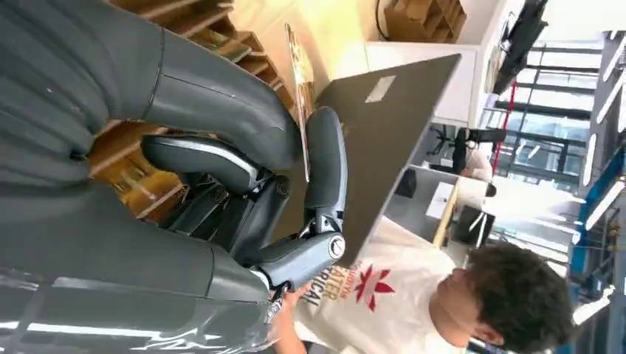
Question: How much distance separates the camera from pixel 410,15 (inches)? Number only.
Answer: 28.0

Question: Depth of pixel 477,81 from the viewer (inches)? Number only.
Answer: 25.3

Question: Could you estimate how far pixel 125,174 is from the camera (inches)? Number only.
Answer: 10.1

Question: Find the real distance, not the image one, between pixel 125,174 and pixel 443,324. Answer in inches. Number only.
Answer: 29.0

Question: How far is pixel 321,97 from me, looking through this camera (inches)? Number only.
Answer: 23.7

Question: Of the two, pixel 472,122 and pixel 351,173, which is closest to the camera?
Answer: pixel 351,173

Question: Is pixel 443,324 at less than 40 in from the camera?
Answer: Yep

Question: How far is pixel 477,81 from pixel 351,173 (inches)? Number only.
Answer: 16.7

